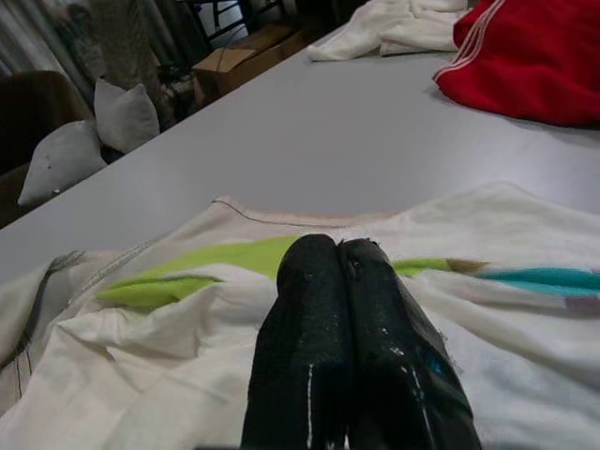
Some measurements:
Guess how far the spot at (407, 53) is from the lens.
That's 56.0 cm.
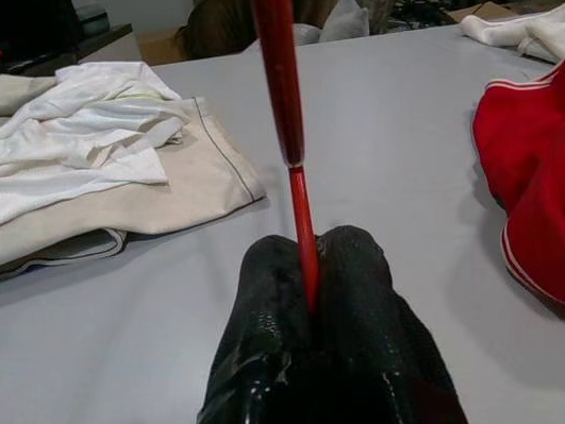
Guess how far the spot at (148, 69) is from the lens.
That's 38.7 cm.
